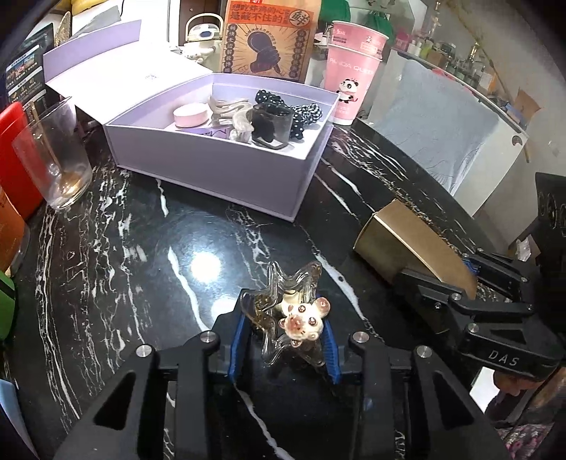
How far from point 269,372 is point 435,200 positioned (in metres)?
0.279

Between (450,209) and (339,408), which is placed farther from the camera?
(450,209)

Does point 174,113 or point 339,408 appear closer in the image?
point 339,408

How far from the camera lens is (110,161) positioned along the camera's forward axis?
202 millimetres

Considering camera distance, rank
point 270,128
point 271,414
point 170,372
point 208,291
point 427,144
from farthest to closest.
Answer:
point 427,144, point 270,128, point 208,291, point 271,414, point 170,372

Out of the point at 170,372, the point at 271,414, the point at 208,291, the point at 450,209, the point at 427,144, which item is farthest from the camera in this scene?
the point at 427,144

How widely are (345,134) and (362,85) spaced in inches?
3.49

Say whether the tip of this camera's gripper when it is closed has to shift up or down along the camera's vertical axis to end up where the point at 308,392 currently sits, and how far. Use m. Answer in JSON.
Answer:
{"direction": "down", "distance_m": 0.055}

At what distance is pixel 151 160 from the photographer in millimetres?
174

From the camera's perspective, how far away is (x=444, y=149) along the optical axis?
0.578m

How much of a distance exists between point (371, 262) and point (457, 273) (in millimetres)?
70

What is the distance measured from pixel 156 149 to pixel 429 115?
87.3 centimetres

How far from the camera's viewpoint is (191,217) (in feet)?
0.548

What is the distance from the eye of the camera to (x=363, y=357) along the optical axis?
6.7 cm

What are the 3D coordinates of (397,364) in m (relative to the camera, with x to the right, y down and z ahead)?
(0.043, 0.047, 0.063)

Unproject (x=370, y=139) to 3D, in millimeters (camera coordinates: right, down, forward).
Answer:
(142, -163, 305)

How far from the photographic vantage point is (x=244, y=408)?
94mm

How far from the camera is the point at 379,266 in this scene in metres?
0.150

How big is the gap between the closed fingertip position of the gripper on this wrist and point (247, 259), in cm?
3.9

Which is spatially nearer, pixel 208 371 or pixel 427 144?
pixel 208 371

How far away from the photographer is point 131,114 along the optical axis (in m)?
0.179

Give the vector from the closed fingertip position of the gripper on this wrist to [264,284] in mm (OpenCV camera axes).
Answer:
(-12, -5, 12)

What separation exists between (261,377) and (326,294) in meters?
0.070

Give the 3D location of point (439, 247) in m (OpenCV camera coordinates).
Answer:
(0.118, 0.006, 0.131)

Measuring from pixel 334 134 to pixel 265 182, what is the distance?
0.195m

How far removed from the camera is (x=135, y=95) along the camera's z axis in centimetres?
18.1

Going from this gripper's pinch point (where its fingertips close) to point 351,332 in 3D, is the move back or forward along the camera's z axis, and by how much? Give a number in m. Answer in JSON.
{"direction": "back", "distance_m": 0.050}
